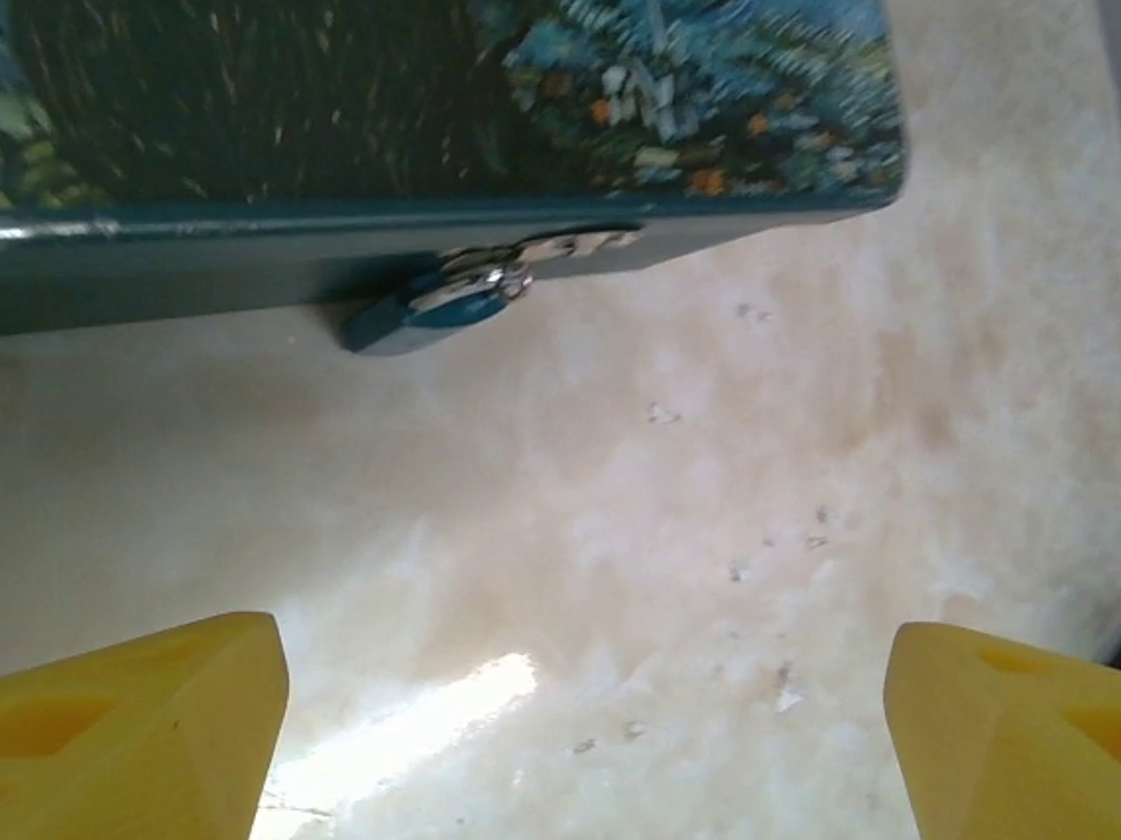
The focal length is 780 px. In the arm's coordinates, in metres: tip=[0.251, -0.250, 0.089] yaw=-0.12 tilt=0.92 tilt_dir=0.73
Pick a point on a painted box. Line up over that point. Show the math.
Painted box: pixel (360, 73)
Going straight down, the gripper lands at: (332, 601)
Offset right in the picture: about -0.034 m (measured parallel to the ground, though from here the point appears right of the landing spot)
Offset up in the picture: about 0.064 m
Picture right, in the arm's axes = (cos(yaw), sin(yaw)) = (cos(-0.12), sin(-0.12)) = (0.993, -0.120)
Picture up, in the arm's axes = (-sin(yaw), cos(yaw)) = (0.120, 0.993)
Move = offset right * picture right + offset up * picture up = -0.034 * (0.993, -0.120) + 0.064 * (0.120, 0.993) = (-0.026, 0.068) m
New position = tip + move = (0.251, -0.250) + (-0.026, 0.068) = (0.225, -0.182) m
Length of the move = sqrt((-0.026)^2 + 0.068^2) = 0.073 m
Already lined up (within 0.02 m)? 0.073 >= 0.02, so no
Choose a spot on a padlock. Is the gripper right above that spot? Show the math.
Padlock: pixel (447, 296)
Going straight down, the gripper lands at: (332, 601)
Offset right in the picture: about 0.001 m
Offset up in the picture: about 0.053 m
Picture right, in the arm's axes = (cos(yaw), sin(yaw)) = (cos(-0.12), sin(-0.12)) = (0.993, -0.120)
Picture up, in the arm's axes = (-sin(yaw), cos(yaw)) = (0.120, 0.993)
Move = offset right * picture right + offset up * picture up = 0.001 * (0.993, -0.120) + 0.053 * (0.120, 0.993) = (0.007, 0.053) m
New position = tip + move = (0.251, -0.250) + (0.007, 0.053) = (0.258, -0.197) m
Length of the move = sqrt(0.007^2 + 0.053^2) = 0.053 m
Lined up (within 0.02 m)? 0.053 >= 0.02, so no
